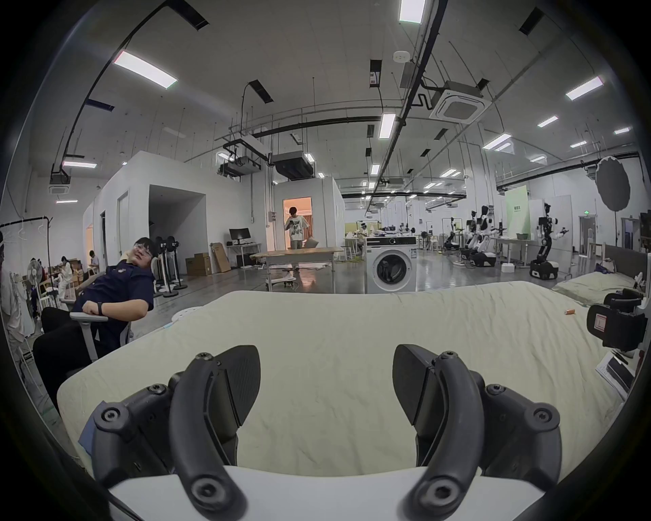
Q1. The point at (351, 329): more than 1 foot from the lens or not? Return JSON.
A1. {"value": true}

Q2. How far back from the lens is the point at (259, 181) (feet)? Return JSON.
A2. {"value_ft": 21.2}

Q3. Let me know the depth of the point at (214, 281). Give it in feet. Return JSON.
A3. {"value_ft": 13.4}

